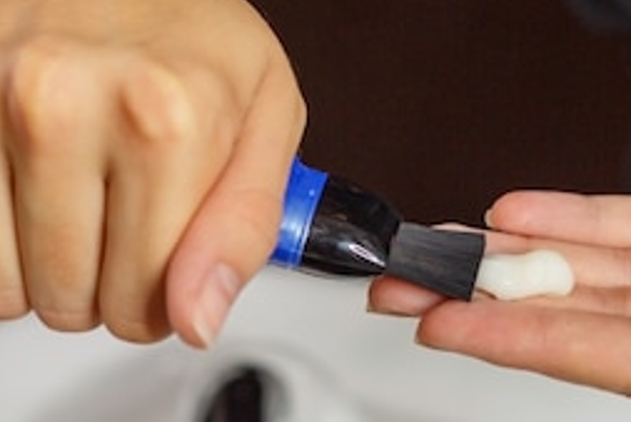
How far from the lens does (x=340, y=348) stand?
0.53 meters

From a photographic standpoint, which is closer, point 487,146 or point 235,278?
point 235,278

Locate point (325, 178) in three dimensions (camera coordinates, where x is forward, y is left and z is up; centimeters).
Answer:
(35, 0, 1)

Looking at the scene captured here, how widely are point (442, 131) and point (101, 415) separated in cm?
22

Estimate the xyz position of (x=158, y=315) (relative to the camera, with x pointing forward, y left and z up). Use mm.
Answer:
(341, 34, -23)

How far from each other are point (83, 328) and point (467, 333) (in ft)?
0.28

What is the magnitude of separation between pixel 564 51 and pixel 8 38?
384 millimetres

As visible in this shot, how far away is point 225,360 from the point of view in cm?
52

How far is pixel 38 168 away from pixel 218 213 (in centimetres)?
4

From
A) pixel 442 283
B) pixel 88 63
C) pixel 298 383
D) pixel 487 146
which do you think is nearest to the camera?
pixel 88 63

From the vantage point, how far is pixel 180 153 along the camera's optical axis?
0.31 m

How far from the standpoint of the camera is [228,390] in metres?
0.49

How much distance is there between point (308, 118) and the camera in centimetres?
38

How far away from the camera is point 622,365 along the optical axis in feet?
1.12

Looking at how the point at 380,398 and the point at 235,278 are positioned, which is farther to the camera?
the point at 380,398

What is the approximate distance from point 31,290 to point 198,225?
5 cm

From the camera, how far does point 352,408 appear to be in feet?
1.70

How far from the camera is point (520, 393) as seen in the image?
19.9 inches

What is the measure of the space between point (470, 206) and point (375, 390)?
93 millimetres

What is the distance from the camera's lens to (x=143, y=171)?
31cm

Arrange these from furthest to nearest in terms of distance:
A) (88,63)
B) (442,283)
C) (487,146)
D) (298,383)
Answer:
1. (487,146)
2. (298,383)
3. (442,283)
4. (88,63)

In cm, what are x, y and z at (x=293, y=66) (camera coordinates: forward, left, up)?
(38, 1, 3)

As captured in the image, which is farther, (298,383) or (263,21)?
(298,383)
